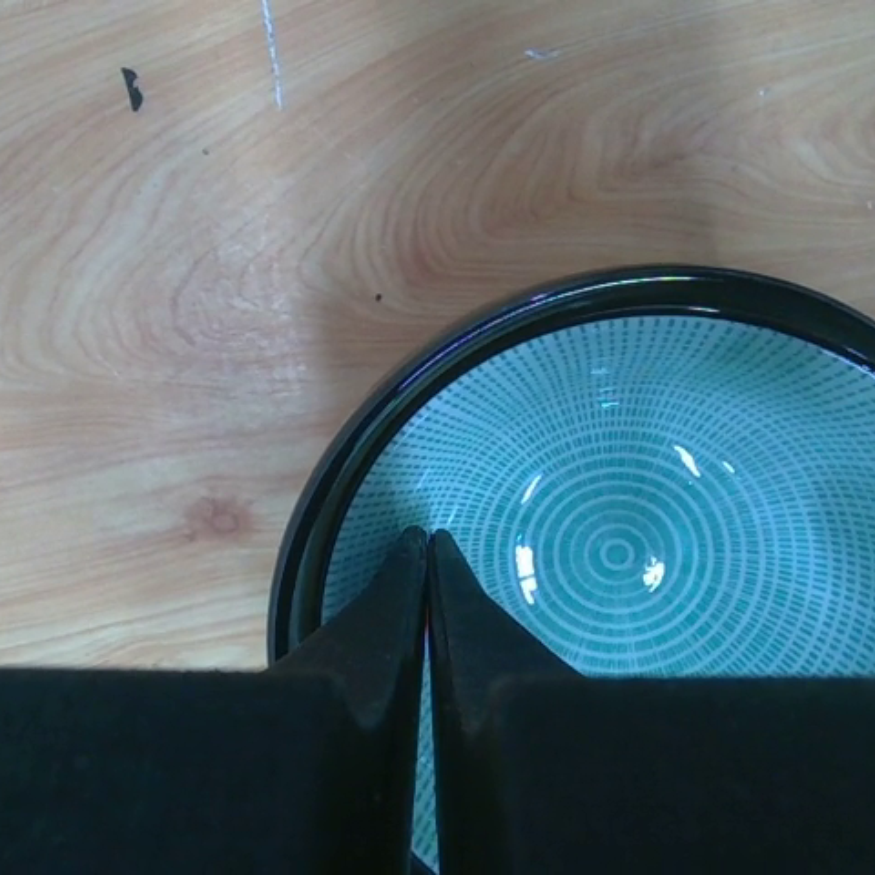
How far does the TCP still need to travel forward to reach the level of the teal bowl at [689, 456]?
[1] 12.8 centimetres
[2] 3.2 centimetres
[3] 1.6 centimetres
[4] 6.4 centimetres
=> 3
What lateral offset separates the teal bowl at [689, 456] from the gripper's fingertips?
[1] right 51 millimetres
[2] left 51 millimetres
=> 1
